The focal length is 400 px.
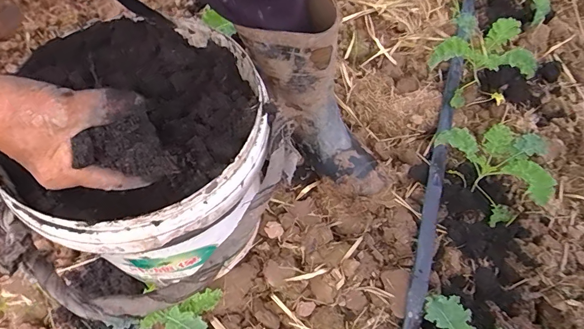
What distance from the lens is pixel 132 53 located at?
1.449ft

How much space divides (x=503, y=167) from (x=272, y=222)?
0.350m

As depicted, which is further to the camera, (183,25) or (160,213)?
(183,25)

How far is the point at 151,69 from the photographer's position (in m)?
0.438

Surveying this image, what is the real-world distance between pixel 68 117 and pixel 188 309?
32.2cm

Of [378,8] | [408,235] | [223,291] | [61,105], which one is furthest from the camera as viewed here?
[378,8]

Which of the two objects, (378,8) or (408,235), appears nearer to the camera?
(408,235)

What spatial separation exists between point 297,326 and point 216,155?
0.293m

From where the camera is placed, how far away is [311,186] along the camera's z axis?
2.091ft

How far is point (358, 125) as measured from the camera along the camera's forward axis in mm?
707

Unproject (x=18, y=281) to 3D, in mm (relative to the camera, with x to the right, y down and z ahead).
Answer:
(-375, 161, 543)

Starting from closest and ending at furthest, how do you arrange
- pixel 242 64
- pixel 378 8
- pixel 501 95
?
pixel 242 64, pixel 501 95, pixel 378 8

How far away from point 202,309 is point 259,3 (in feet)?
1.255

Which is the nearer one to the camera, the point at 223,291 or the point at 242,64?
the point at 242,64

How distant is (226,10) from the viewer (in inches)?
17.47

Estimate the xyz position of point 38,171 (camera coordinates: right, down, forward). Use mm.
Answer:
(-176, 5, 274)

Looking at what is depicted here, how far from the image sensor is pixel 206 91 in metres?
0.417

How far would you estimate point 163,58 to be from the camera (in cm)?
44.4

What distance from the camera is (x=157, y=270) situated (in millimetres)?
448

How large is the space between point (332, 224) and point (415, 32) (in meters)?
0.444

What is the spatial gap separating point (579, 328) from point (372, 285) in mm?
309

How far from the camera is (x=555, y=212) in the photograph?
0.635 meters

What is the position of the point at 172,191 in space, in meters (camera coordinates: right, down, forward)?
(-0.125, 0.028, 0.413)
